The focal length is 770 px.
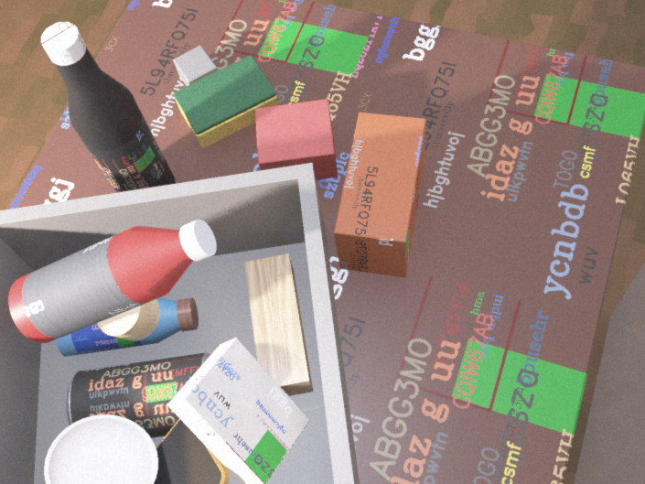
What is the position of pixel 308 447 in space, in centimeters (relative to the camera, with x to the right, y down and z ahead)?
(-1.2, 17.9, 66.9)

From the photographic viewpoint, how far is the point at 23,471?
66.2 cm

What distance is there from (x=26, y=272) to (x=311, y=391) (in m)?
0.294

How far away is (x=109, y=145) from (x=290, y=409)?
28.7 centimetres

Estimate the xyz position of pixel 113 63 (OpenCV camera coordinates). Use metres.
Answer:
(-0.242, -0.207, 0.896)

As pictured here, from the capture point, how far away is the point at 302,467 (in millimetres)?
662

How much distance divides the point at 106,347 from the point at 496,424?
355 mm

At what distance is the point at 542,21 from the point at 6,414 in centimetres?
143.3

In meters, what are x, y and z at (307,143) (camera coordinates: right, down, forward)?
(-0.015, -0.098, 0.764)

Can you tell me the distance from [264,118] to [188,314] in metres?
0.218

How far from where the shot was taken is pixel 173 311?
701mm

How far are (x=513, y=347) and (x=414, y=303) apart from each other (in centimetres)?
9.8

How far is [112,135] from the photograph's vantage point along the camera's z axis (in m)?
0.681

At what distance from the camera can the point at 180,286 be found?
0.752m

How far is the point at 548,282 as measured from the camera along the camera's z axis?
0.720 meters

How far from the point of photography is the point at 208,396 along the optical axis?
1.867 ft

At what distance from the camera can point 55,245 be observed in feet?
2.328

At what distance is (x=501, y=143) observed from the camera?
0.794m
